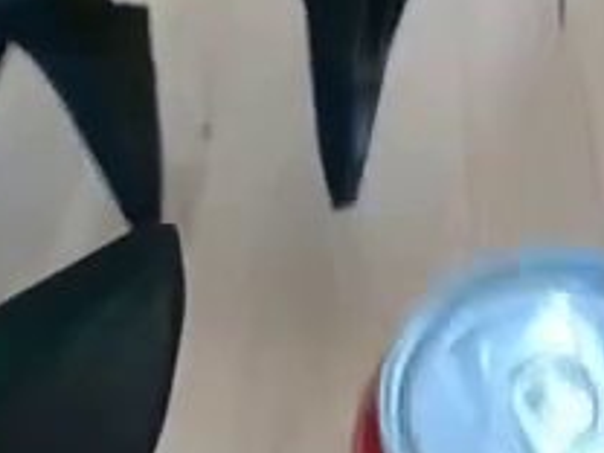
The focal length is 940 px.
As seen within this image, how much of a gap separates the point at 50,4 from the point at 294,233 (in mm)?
111

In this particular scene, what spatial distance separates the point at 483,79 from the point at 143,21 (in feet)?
0.440

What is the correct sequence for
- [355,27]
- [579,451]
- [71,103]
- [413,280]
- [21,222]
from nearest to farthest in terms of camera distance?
[579,451]
[355,27]
[71,103]
[413,280]
[21,222]

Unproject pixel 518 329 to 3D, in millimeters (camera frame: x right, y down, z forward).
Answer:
(36, 17, 158)

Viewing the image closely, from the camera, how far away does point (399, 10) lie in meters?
0.253

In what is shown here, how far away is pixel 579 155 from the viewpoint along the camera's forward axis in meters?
0.324

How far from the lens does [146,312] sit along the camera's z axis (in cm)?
9.9

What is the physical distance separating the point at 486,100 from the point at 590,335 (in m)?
0.204

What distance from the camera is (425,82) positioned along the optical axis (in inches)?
14.05

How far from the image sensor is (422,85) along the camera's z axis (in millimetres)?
356

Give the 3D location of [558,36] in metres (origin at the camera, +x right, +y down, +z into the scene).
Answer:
(0.102, -0.075, 0.363)

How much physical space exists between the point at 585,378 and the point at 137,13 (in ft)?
0.620

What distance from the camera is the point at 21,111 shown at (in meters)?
0.381

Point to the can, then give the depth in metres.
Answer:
(570, 425), 0.147 metres

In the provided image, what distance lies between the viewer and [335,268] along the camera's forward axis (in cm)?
30.9

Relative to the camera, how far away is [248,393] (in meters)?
0.286

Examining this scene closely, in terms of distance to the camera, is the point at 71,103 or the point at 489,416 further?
the point at 71,103

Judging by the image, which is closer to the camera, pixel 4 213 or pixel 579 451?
pixel 579 451
